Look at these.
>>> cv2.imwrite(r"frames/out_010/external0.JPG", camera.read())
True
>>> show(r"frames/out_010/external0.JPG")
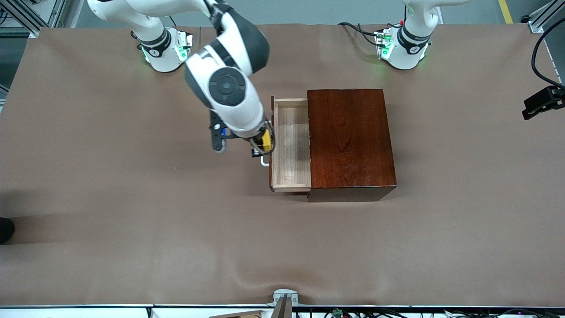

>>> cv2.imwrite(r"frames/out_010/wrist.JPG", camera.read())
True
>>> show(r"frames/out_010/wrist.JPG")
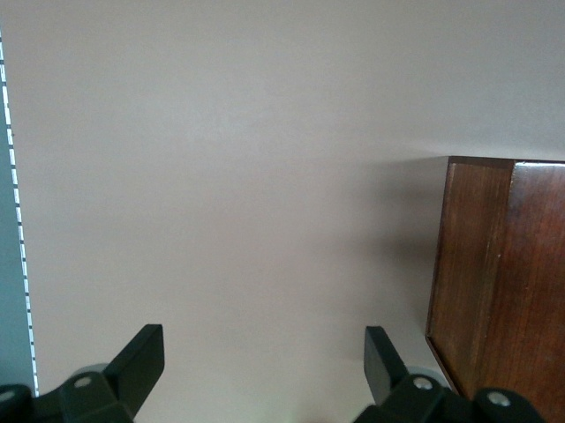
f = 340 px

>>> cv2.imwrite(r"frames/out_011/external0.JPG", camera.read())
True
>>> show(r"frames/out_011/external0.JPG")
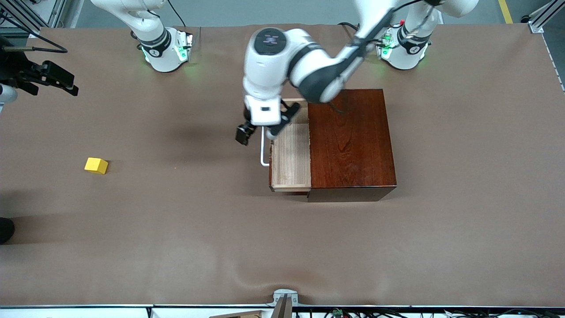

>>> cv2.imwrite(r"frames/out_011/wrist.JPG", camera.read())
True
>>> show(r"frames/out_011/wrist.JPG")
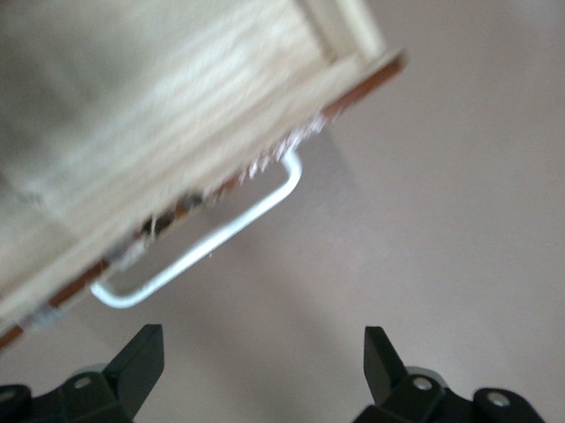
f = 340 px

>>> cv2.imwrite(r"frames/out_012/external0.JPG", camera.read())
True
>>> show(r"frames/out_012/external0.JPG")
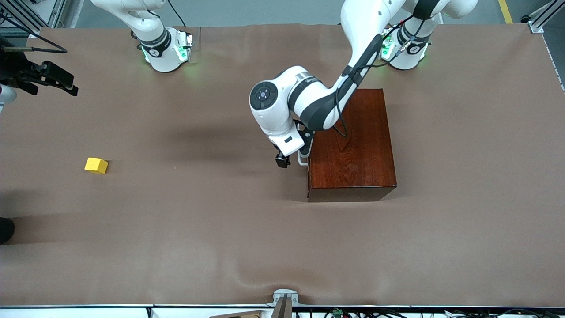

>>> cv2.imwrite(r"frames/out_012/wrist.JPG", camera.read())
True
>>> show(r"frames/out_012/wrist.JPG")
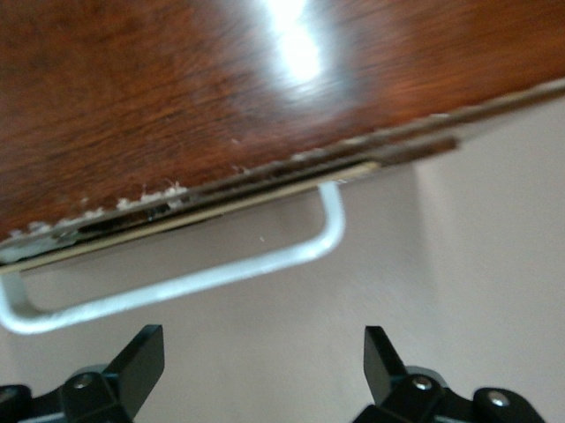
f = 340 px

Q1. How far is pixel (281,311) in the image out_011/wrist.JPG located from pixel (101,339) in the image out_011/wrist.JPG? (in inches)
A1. 8.4 inches

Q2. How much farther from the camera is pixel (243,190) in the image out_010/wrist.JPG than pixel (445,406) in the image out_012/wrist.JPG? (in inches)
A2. 21.4 inches

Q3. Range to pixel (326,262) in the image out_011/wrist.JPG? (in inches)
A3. 16.8 inches

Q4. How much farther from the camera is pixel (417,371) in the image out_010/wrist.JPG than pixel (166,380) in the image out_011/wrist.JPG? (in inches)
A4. 9.5 inches

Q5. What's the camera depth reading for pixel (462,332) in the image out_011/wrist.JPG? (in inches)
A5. 19.5 inches

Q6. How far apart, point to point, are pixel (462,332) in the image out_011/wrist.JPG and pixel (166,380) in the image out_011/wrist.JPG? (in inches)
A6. 16.3 inches

